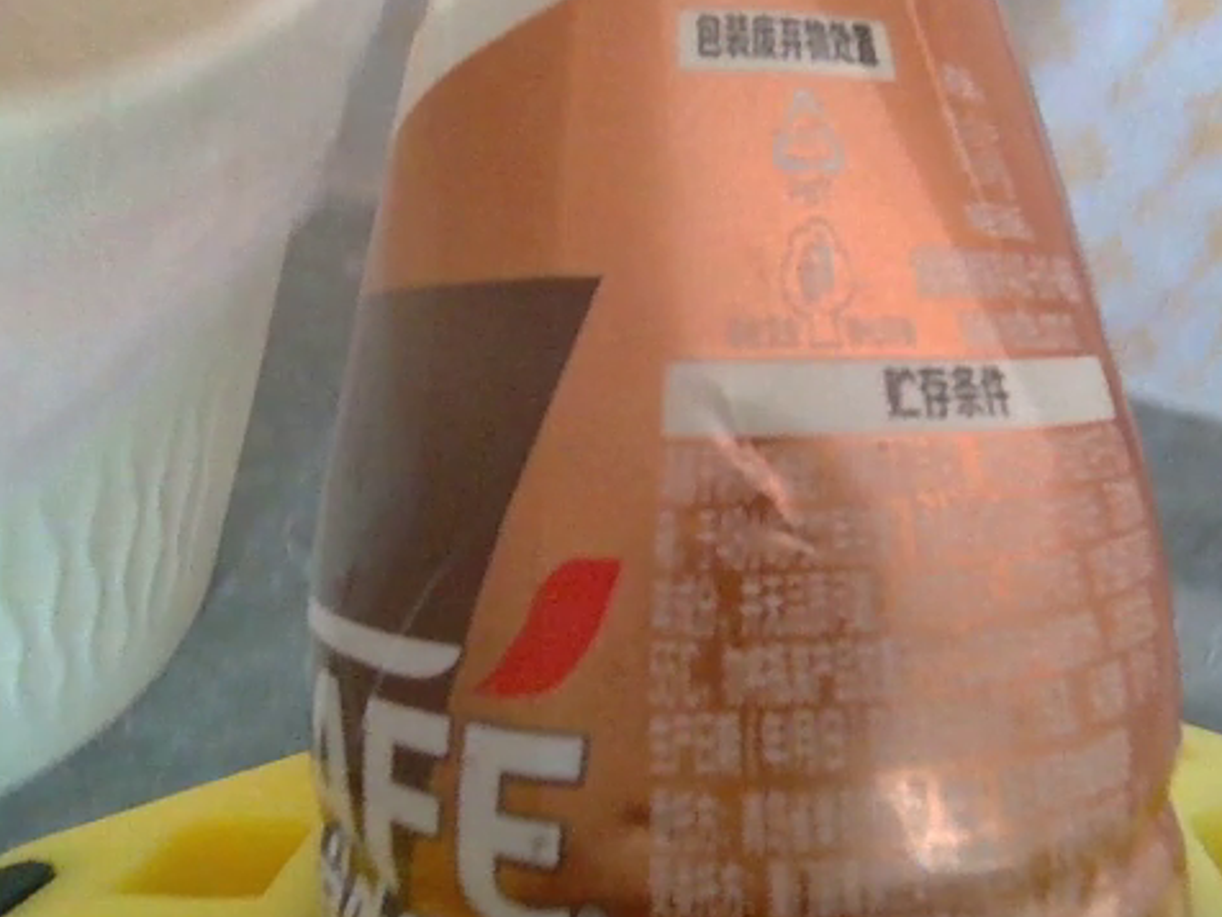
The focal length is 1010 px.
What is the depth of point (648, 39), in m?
0.063
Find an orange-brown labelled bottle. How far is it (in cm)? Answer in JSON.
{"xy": [753, 525], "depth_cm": 5.5}
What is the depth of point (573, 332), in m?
0.058
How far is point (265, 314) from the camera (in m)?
0.309
